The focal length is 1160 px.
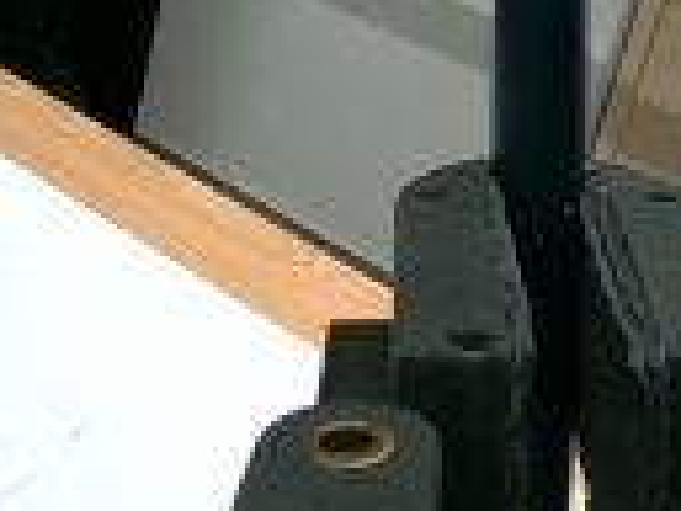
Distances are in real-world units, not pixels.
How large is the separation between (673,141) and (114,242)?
1045 millimetres

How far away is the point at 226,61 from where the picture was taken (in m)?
1.748

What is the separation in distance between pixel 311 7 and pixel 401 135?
22.7cm

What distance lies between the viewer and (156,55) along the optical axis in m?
1.832

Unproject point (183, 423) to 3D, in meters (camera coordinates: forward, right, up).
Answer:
(0.355, -0.046, -0.050)

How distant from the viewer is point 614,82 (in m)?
1.388

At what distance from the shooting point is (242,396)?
37.5 cm

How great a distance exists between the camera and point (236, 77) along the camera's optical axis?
1.740m

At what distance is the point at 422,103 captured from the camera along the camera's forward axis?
1546mm

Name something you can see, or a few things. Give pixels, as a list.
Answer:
- stick (540, 87)

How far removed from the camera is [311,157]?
1.688 metres

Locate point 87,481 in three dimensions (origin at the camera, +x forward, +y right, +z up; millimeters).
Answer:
(323, -67, -61)

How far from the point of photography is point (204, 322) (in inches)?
16.14
